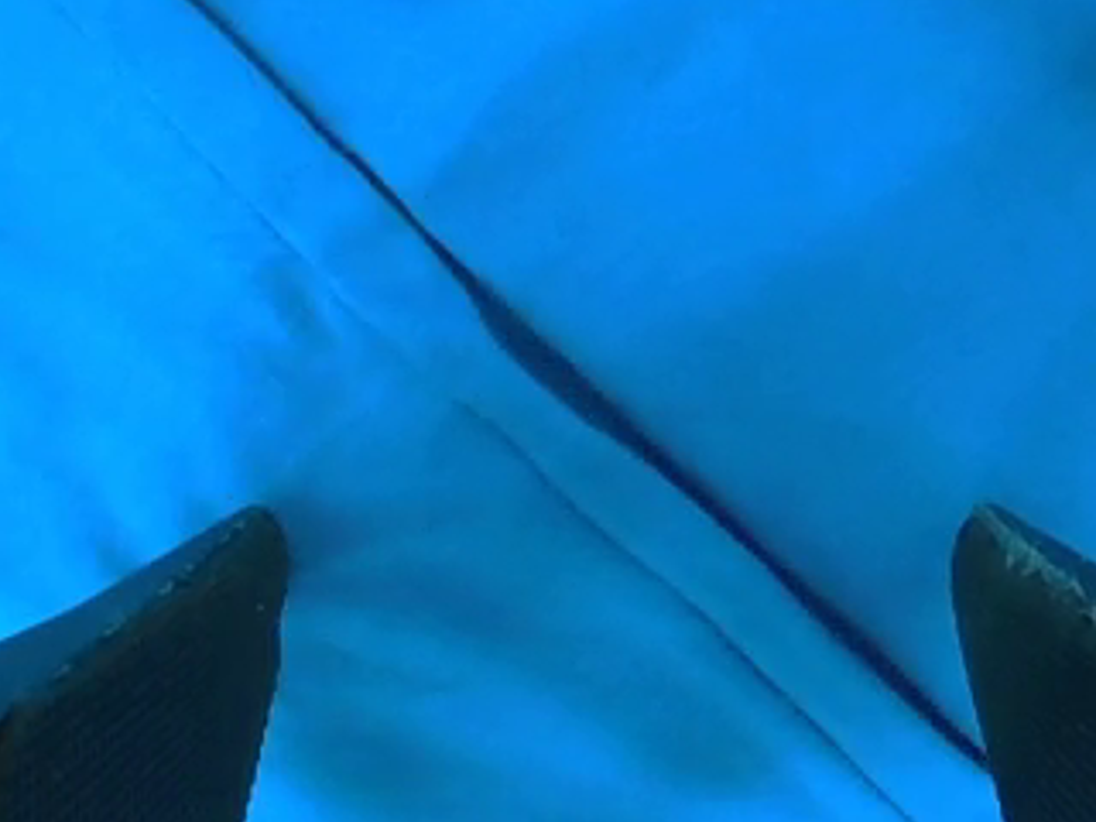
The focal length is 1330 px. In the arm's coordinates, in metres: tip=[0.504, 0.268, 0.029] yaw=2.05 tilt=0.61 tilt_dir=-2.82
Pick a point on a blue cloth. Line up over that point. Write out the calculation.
Blue cloth: at (611, 73)
Where the gripper would land: (618, 534)
Offset right in the picture: about -0.001 m
Offset up in the picture: about 0.051 m
Picture right, in the arm's axes = (cos(yaw), sin(yaw)) = (cos(2.05), sin(2.05)) = (-0.461, 0.887)
Picture up, in the arm's axes = (-sin(yaw), cos(yaw)) = (-0.887, -0.461)
Move = offset right * picture right + offset up * picture up = -0.001 * (-0.461, 0.887) + 0.051 * (-0.887, -0.461) = (-0.045, -0.024) m
Goal = tip + move = (0.504, 0.268) + (-0.045, -0.024) = (0.459, 0.244) m
Length of the move = sqrt((-0.045)^2 + (-0.024)^2) = 0.051 m
Already lined up (within 0.02 m)? 0.051 >= 0.02, so no
